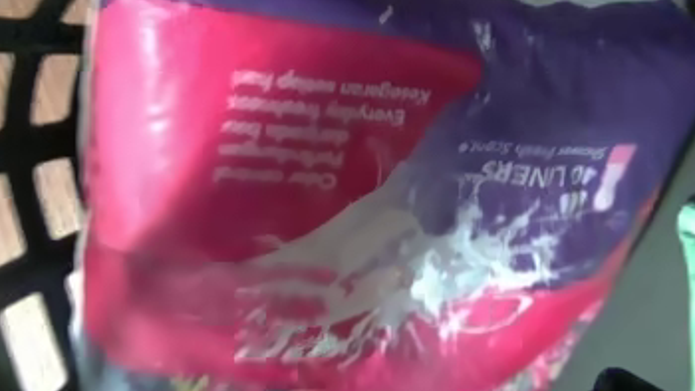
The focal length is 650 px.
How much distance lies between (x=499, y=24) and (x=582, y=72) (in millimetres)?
22

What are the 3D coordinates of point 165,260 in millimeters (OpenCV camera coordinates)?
(-36, 13, 123)

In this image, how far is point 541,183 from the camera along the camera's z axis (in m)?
0.144

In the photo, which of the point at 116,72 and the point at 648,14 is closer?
the point at 116,72

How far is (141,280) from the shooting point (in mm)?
124

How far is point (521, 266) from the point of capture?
0.152 metres

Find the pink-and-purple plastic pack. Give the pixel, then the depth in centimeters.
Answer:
(386, 195), 13.4 centimeters

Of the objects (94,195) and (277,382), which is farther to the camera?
(277,382)

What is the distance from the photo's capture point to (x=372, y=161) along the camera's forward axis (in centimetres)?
12.8

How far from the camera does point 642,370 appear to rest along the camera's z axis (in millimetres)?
214

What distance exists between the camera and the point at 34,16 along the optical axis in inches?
5.46

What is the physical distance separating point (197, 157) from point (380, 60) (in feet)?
0.122

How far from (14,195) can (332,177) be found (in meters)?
0.082

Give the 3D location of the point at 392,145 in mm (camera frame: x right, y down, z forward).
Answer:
(8, -10, 128)

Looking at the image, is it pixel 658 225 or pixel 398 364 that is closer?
pixel 398 364

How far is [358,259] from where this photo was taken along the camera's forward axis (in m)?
0.138

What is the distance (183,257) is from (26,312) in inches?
2.20

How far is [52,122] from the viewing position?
16.1cm
